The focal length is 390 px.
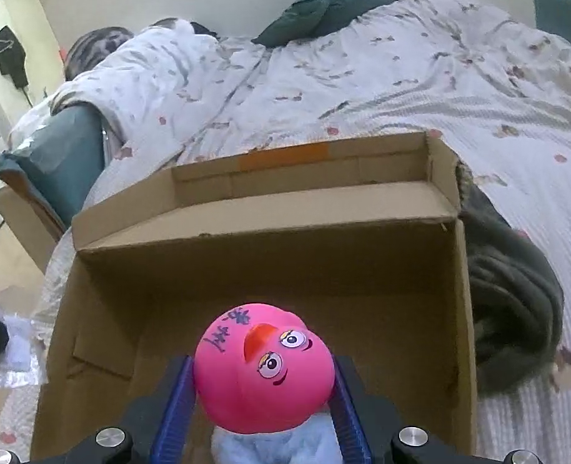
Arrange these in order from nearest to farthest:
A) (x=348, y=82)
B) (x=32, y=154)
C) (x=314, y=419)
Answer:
(x=314, y=419) < (x=32, y=154) < (x=348, y=82)

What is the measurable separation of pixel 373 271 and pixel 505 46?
103.4 centimetres

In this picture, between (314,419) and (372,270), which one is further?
(372,270)

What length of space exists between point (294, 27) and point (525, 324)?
1.37m

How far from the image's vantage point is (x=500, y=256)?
0.27 metres

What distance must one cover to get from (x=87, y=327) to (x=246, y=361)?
23.9 cm

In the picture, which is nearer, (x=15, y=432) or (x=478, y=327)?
(x=478, y=327)

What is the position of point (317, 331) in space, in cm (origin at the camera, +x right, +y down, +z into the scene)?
(2.6, 7.9, 29.6)

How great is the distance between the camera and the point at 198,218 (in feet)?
1.02

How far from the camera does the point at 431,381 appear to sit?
249 millimetres

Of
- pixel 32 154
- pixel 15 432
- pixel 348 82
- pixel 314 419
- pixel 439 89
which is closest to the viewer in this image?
pixel 314 419

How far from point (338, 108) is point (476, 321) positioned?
25.39 inches

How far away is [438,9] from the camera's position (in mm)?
1129

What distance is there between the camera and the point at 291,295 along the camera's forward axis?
312 mm

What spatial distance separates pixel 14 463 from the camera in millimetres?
56

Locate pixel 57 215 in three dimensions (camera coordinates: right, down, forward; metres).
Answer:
(-0.392, -0.037, 0.582)

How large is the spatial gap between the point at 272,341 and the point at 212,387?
0.074 ft

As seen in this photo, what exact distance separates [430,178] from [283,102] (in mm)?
655

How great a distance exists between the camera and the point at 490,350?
256 millimetres

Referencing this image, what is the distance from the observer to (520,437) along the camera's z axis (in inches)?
8.54

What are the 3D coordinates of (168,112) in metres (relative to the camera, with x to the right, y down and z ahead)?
(-0.271, -0.287, 0.846)

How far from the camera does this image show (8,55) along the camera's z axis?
2.38m

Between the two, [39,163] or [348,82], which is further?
[348,82]
